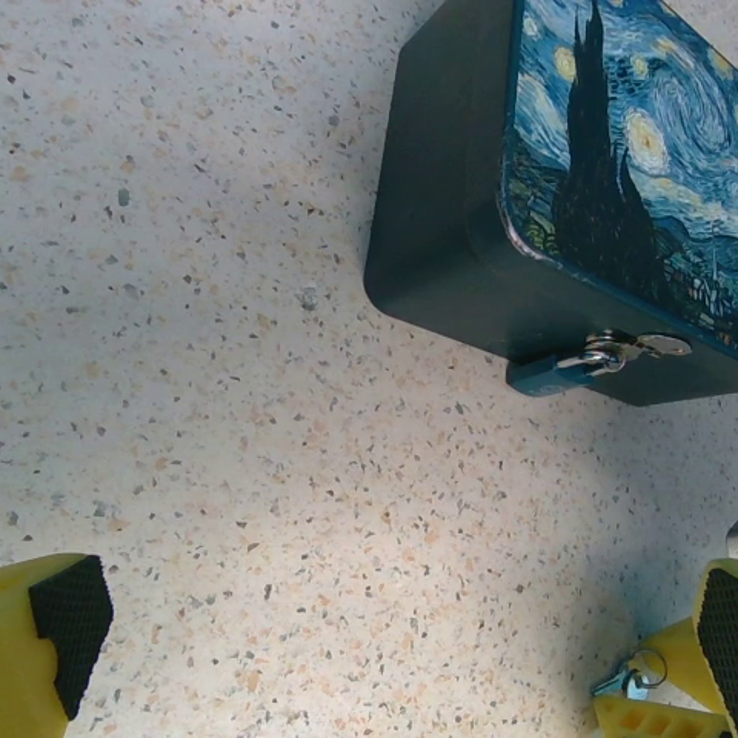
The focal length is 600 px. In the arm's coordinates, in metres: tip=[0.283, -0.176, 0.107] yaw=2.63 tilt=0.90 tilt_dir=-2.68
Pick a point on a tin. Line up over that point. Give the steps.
Tin: pixel (451, 200)
Going straight down, the gripper lands at: (204, 551)
Error right in the image ≈ 0.048 m
Error up in the image ≈ 0.100 m
Image right, in the arm's axes = (cos(yaw), sin(yaw)) = (cos(2.63), sin(2.63)) = (-0.872, 0.490)
Image up, in the arm's axes = (-sin(yaw), cos(yaw)) = (-0.490, -0.872)
Move = error right × image right + error up × image up = 0.048 × (-0.872, 0.490) + 0.100 × (-0.490, -0.872) = (-0.091, -0.064) m
Target = tip + move = (0.283, -0.176) + (-0.091, -0.064) = (0.192, -0.240) m
Distance to move = √((-0.091)² + (-0.064)²) = 0.111 m
Lined up before moving (within 0.02 m)? 0.111 ≥ 0.02, so no
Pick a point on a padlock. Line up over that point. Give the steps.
Padlock: pixel (555, 369)
Going straight down, the gripper lands at: (204, 551)
Error right in the image ≈ 0.120 m
Error up in the image ≈ 0.064 m
Image right, in the arm's axes = (cos(yaw), sin(yaw)) = (cos(2.63), sin(2.63)) = (-0.872, 0.490)
Image up, in the arm's axes = (-sin(yaw), cos(yaw)) = (-0.490, -0.872)
Move = error right × image right + error up × image up = 0.120 × (-0.872, 0.490) + 0.064 × (-0.490, -0.872) = (-0.136, 0.003) m
Target = tip + move = (0.283, -0.176) + (-0.136, 0.003) = (0.147, -0.173) m
Distance to move = √((-0.136)² + 0.003²) = 0.136 m
Lined up before moving (within 0.02 m)? 0.136 ≥ 0.02, so no
